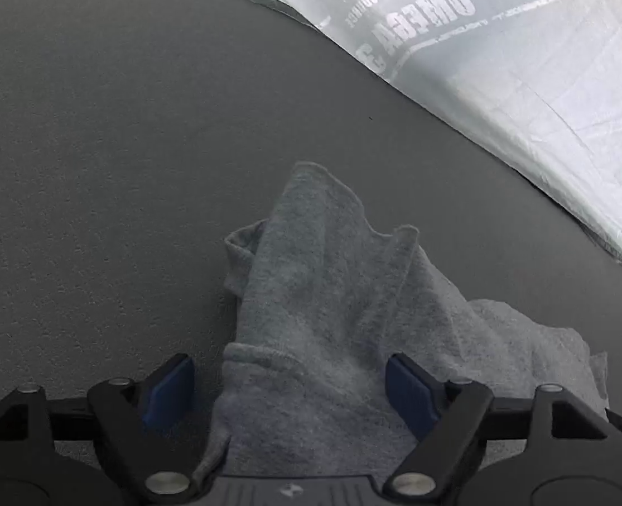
- Say the depth of the spot at (98,299). Give it in millimeters. Format: JSON
- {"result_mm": 147}
- What's the distance from my viewpoint to the spot at (520,295) in millimeters? Format: JSON
- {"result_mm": 311}
- What's the distance to the spot at (15,244) from the camera position in millimeters? Format: JSON
- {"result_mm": 137}
